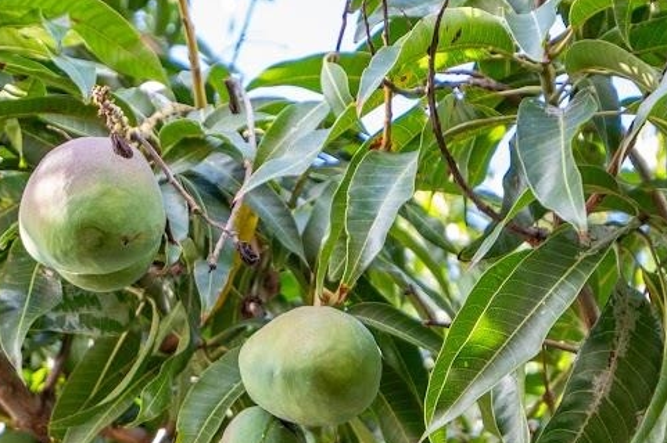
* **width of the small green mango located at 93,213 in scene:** 0.1 m
